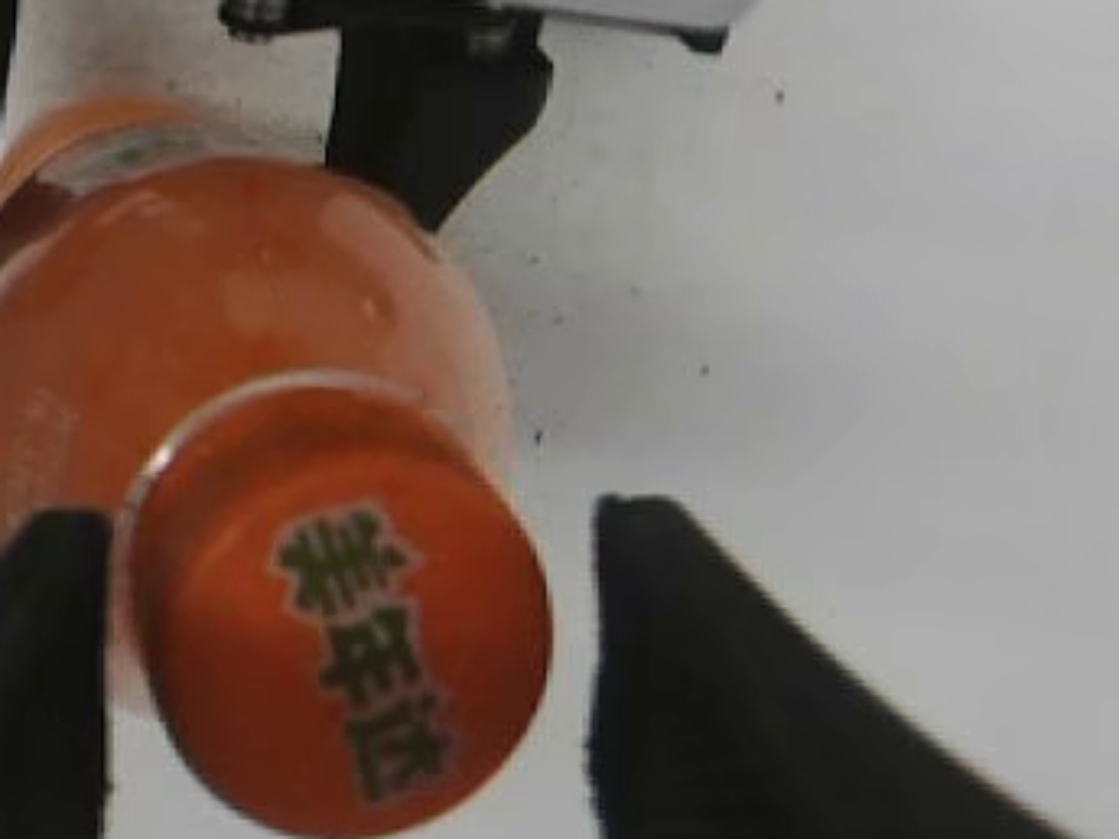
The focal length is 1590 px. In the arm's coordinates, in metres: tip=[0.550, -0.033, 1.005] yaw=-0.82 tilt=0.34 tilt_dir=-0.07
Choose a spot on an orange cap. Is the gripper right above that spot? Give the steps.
Orange cap: at (339, 612)
Spot straight below the gripper: (362, 632)
Offset right in the image ≈ -0.004 m
Offset up in the image ≈ 0.005 m
Image right, in the arm's axes = (cos(yaw), sin(yaw)) = (cos(-0.82), sin(-0.82)) = (0.682, -0.731)
Image up, in the arm's axes = (-sin(yaw), cos(yaw)) = (0.731, 0.682)
Move = offset right × image right + offset up × image up = -0.004 × (0.682, -0.731) + 0.005 × (0.731, 0.682) = (0.001, 0.006) m
Target = tip + move = (0.550, -0.033) + (0.001, 0.006) = (0.551, -0.027) m
Length of the move = √(0.001² + 0.006²) = 0.006 m
Lined up (within 0.02 m)? 0.006 < 0.02, so yes
